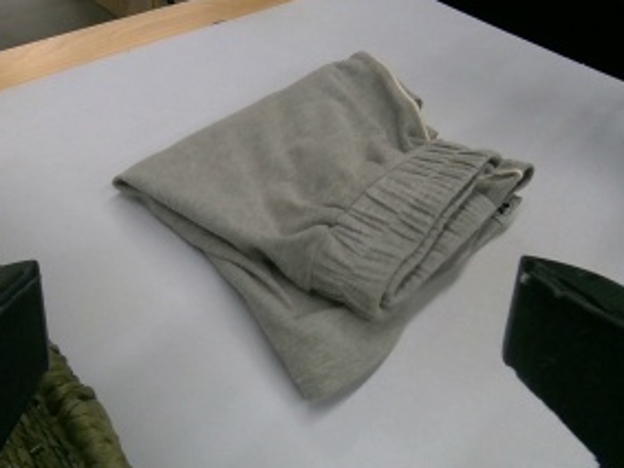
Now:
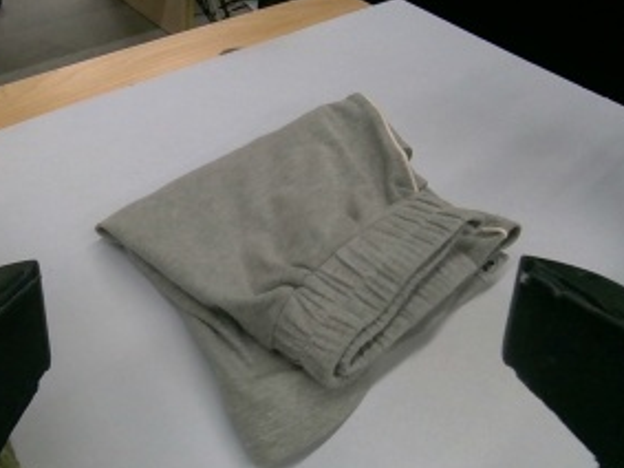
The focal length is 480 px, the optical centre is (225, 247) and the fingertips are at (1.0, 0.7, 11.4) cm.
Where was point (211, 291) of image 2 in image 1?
[247, 232]
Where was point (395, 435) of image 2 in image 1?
[438, 366]
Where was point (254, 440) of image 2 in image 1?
[306, 373]
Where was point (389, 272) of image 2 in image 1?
[422, 206]
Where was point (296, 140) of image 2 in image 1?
[306, 96]
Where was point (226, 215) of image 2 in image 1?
[245, 166]
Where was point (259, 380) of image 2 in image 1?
[302, 318]
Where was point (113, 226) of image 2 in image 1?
[133, 177]
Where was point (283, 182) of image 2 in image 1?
[298, 134]
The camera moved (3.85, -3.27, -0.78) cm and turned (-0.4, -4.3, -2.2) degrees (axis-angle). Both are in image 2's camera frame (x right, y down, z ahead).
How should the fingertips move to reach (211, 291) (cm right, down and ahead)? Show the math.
Match in image 1: (247, 232)
Lens distortion: small
Corrected for the turn = (247, 232) rotated by (0.4, 4.3, 2.2) degrees = (284, 230)
Shift in x = 284 - 211 = 73 px
Pixels from centre = 284 - 225 = 59 px
Depth = (focal length * move right - pixels from centre * move ahead) / shift = (480 * 3.85 - 59 * (-0.78)) / 73 = (1848 - (-46.02)) / 73 = 1894.02 / 73 = 25.9 cm
Right of the camera = (x - centre x) * depth / focal length = (211 - 225) * 25.9 / 480 = -0.8 cm
Down from the camera = (y - centre y) * depth / focal length = (291 - 247) * 25.9 / 480 = 2.4 cm
From the fingertips = (right, down, depth) - fingertips = (-0.8, 2.4, 25.9) - (1.0, 0.7, 11.4) = (-1.8, 1.7, 14.5) cm
Between the fingers? no
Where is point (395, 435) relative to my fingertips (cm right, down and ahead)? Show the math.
Match in image 1: (438, 366)
Lens distortion: small
Corrected for the turn = (438, 366) rotated by (0.4, 4.3, 2.2) degrees = (477, 376)
Shift in x = 477 - 395 = 82 px
Pixels from centre = 477 - 225 = 252 px
Depth = (focal length * move right - pixels from centre * move ahead) / shift = (480 * 3.85 - 252 * (-0.78)) / 82 = (1848 - (-196.56)) / 82 = 2044.56 / 82 = 24.9 cm
Right of the camera = (x - centre x) * depth / focal length = (395 - 225) * 24.9 / 480 = 8.8 cm
Down from the camera = (y - centre y) * depth / focal length = (435 - 247) * 24.9 / 480 = 9.8 cm
From the fingertips = (right, down, depth) - fingertips = (8.8, 9.8, 24.9) - (1.0, 0.7, 11.4) = (7.8, 9.1, 13.5) cm
Between the fingers? no
